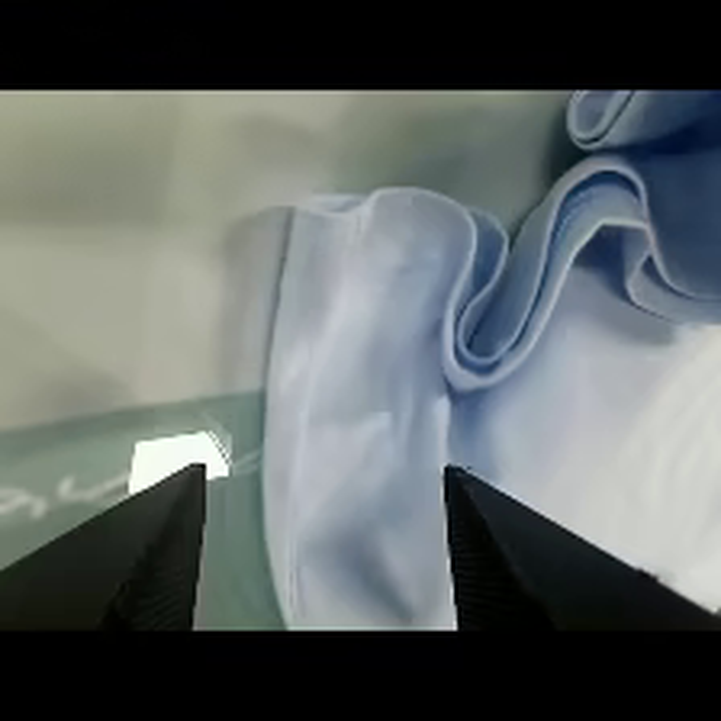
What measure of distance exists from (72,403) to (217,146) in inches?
2.41

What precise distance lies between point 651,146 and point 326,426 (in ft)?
0.439

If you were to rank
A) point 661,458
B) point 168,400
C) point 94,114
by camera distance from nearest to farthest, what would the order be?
point 94,114 < point 168,400 < point 661,458

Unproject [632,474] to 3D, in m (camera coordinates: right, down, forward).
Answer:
(0.135, 0.046, 0.353)

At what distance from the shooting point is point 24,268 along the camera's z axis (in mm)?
143

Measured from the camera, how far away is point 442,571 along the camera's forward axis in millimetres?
280

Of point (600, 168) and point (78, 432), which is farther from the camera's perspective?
point (600, 168)

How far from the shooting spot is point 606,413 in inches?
12.26

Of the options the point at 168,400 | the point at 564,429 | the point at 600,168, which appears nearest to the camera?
the point at 168,400

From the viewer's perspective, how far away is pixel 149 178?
0.495ft

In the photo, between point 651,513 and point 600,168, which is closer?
point 600,168

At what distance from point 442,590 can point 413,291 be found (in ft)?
0.422

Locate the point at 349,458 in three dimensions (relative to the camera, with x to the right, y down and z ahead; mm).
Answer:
(4, 25, 223)

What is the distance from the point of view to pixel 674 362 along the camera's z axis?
33.0cm

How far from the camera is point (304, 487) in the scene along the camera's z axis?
0.712 feet

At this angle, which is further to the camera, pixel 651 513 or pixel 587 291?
pixel 651 513

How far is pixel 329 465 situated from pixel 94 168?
10.8 cm

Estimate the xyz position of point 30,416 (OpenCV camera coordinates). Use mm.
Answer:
(-62, 9, 157)

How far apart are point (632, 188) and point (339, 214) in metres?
0.111

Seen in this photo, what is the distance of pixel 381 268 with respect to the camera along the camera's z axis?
0.199 m

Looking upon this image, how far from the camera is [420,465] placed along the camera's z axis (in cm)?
24.5

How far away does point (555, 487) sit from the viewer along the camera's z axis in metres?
0.311

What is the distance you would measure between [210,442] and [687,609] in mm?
132
